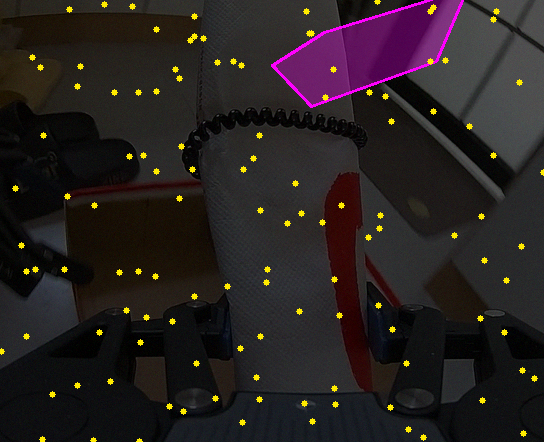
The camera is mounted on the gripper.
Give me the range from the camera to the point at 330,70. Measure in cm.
10.9cm
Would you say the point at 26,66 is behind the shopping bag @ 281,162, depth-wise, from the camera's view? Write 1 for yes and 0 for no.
1
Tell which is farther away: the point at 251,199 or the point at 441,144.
the point at 441,144
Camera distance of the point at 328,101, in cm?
10.7cm
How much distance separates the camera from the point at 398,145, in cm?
97.0cm
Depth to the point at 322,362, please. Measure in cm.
9.9cm
